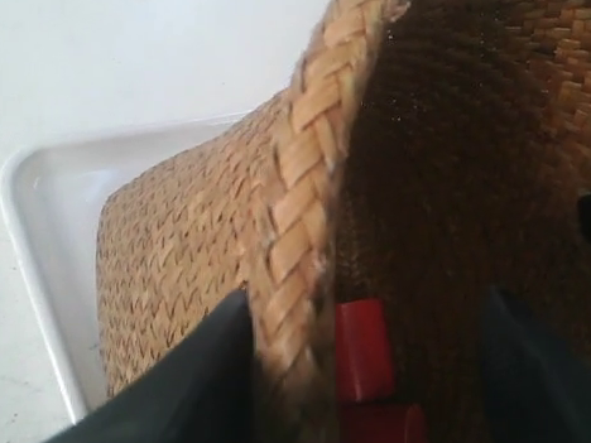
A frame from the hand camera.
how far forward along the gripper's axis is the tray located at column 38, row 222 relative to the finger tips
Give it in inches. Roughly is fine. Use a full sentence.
Along where the gripper points, the separation between its tips and the tray located at column 38, row 222 is 8 in.
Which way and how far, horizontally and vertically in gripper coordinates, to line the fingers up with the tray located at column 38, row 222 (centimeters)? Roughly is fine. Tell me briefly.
Shift 17 cm left and 7 cm down.
